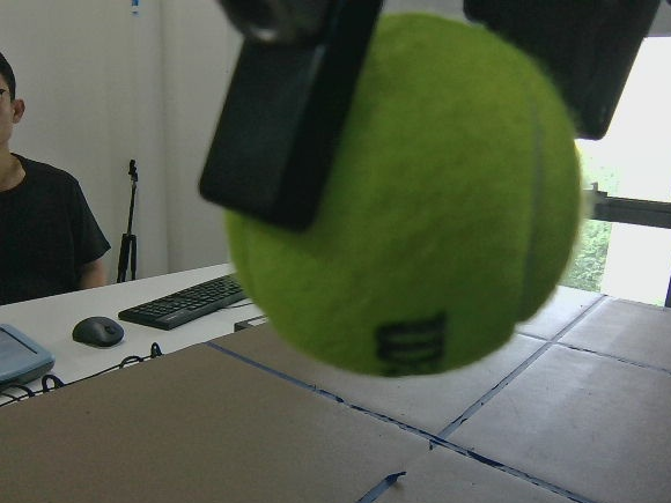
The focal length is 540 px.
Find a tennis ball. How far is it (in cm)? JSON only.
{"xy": [437, 242], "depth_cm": 9.1}
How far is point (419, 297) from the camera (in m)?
0.098
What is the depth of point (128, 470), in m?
0.502
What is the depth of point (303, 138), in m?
0.084
